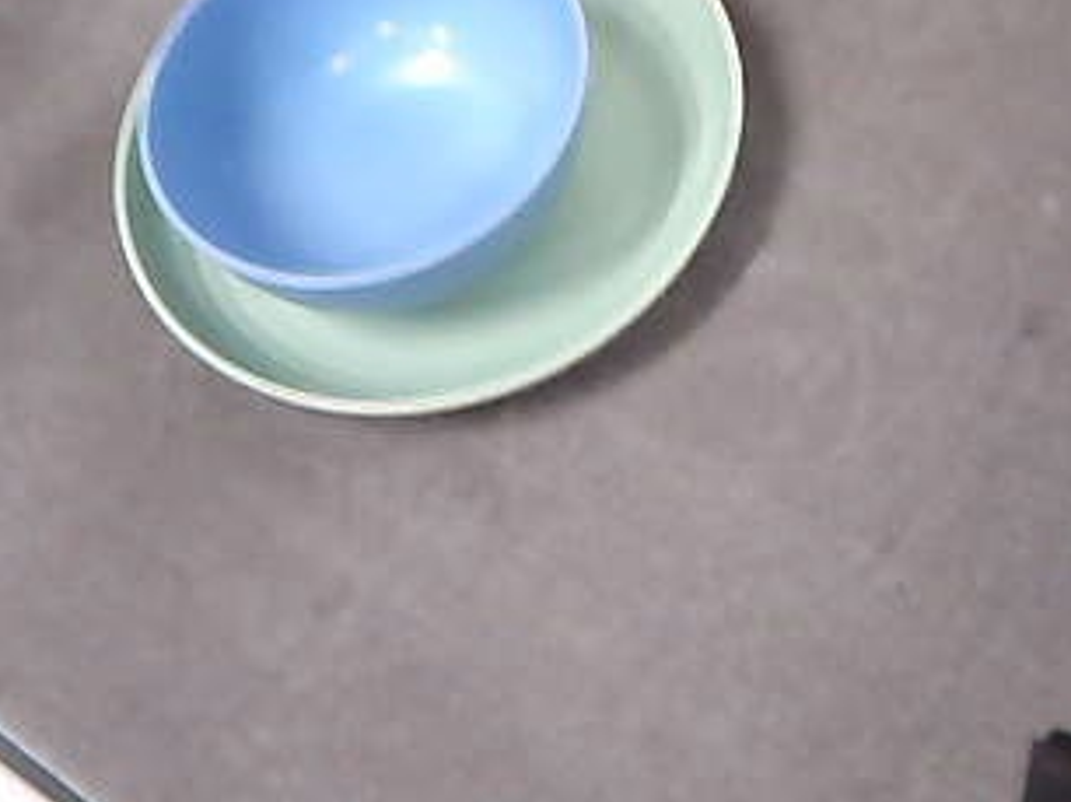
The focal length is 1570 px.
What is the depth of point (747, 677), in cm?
41.5
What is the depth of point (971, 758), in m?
0.395
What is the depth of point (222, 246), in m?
0.458
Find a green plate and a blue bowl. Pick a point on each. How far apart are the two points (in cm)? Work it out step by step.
Green plate: at (663, 124), depth ~ 48.6 cm
Blue bowl: at (372, 78), depth ~ 51.0 cm
Difference across the image ~ 9.3 cm
Depth difference = 51.0 - 48.6 = 2.4 cm
Distance = sqrt(difference across the image**2 + depth difference**2) = sqrt(9.3**2 + 2.4**2) = 9.6 cm
